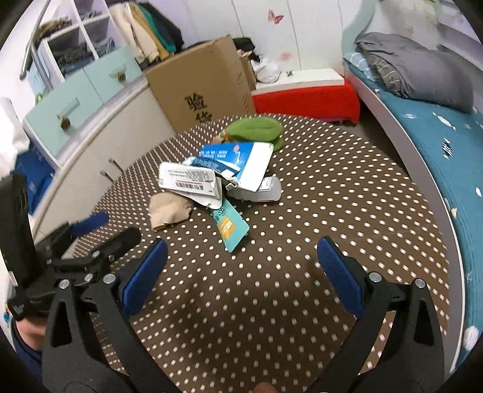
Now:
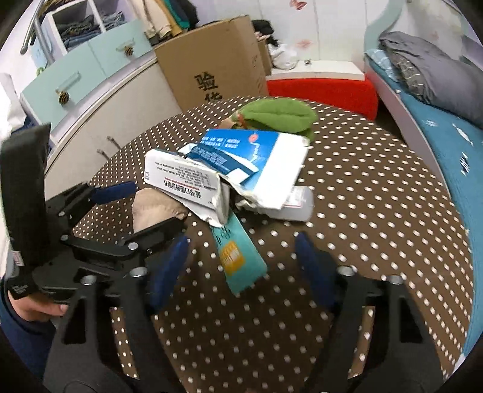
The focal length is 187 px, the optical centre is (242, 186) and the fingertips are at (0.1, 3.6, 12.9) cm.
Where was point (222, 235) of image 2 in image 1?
[219, 214]
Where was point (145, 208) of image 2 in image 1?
[160, 207]
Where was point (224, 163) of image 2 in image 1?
[217, 167]
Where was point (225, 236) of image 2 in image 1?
[221, 214]
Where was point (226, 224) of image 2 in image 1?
[221, 205]
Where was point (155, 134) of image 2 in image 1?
[158, 153]
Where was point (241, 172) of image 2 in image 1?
[229, 171]
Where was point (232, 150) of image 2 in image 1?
[222, 158]
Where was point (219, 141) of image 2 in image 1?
[213, 153]
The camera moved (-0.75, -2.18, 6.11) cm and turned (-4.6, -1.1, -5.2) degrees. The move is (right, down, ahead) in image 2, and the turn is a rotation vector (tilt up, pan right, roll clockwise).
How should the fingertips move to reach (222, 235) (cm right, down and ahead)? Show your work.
Same point in image 1: (219, 214)
Lens distortion: small
Without the rotation = (219, 214) rotated by (4.6, 1.1, 5.2) degrees = (221, 197)
Shift in y = 197 - 235 = -38 px
Pixels from centre = 197 - 186 = 11 px
Depth = (focal length · move down - pixels from centre · move ahead) / shift = (187 · (-2.18) - 11 · 6.11) / (-38) = (-407.66 - 67.21) / (-38) = -474.87 / (-38) = 12.5 cm
Right of the camera = (x - centre x) · depth / focal length = (222 - 242) · 12.5 / 187 = -1.3 cm
Down from the camera = (y - centre y) · depth / focal length = (235 - 186) · 12.5 / 187 = 3.3 cm
Offset = (right, down, depth) - fingertips = (-1.3, 3.3, 12.5) - (0.1, 3.6, 12.9) = (-1.4, -0.3, -0.4) cm
Between the fingers? yes
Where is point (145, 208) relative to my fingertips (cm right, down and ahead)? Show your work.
Same point in image 1: (160, 207)
Lens distortion: too large to triangulate
Estimated depth ≈ 15.7 cm
Right of the camera ≈ -9.2 cm
Down from the camera ≈ 2.1 cm
Offset = (right, down, depth) - fingertips = (-9.2, 2.1, 15.7) - (0.1, 3.6, 12.9) = (-9.3, -1.5, 2.8) cm
Between the fingers? no
